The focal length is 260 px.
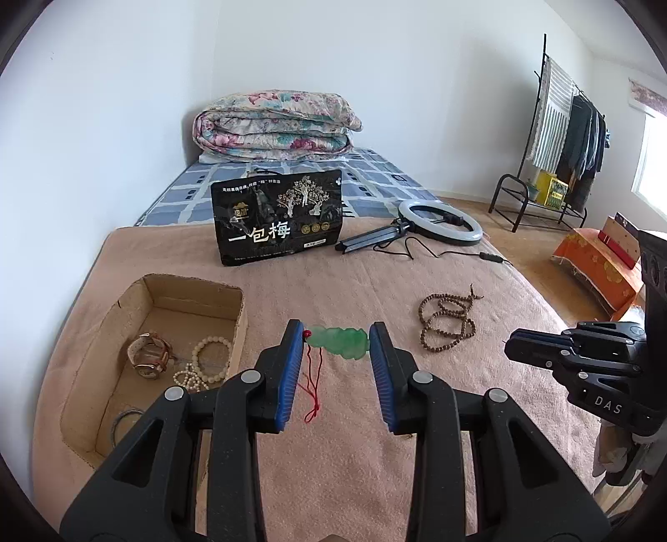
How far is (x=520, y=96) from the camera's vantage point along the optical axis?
4.661 ft

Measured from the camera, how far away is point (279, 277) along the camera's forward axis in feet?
1.38

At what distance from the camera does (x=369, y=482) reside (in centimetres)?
18.1

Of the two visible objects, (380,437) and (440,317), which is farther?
(440,317)

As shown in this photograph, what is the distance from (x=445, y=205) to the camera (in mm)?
768

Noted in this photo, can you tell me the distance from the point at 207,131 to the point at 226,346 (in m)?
0.96

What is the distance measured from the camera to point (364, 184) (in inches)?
36.25

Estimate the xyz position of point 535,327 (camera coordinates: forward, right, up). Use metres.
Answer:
(0.372, 0.389, -0.125)

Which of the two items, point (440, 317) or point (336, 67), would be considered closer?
point (440, 317)

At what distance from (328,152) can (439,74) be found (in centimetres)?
112.1

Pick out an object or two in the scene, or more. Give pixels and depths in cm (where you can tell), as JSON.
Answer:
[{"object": "orange box", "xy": [600, 263]}, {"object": "black snack bag", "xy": [277, 221], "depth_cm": 43.9}, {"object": "cardboard box", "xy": [240, 317], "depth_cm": 26.2}, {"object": "clothes rack", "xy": [563, 138]}, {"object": "ring light", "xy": [438, 217]}, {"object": "green jade pendant", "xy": [340, 343], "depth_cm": 11.9}]

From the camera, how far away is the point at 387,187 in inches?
36.48

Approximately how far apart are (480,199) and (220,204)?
2.25 meters

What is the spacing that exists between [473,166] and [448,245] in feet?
5.52

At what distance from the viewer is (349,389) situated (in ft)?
0.89

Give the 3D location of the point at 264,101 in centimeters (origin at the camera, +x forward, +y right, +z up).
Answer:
(87.5, -28.8, 66.1)

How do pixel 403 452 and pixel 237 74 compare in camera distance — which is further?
pixel 237 74

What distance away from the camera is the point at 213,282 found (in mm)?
297
